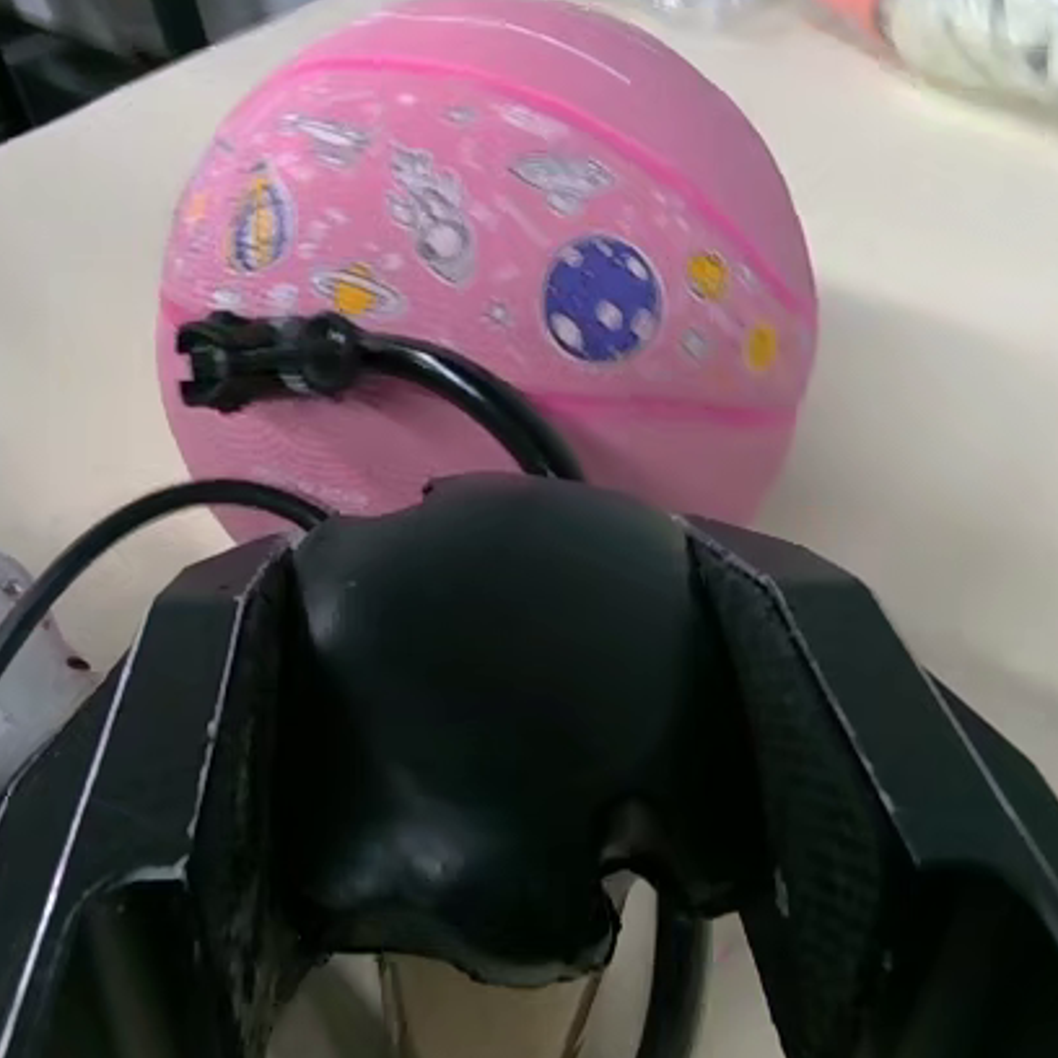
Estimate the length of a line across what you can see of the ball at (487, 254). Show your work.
Physical size ~ 15.7 cm
Edges: (168, 248), (806, 261)
Apparent size = sqrt((806 - 168)**2 + (261 - 248)**2) = 638 px
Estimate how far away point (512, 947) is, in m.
0.07
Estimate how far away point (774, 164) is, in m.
0.26
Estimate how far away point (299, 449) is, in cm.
22.8
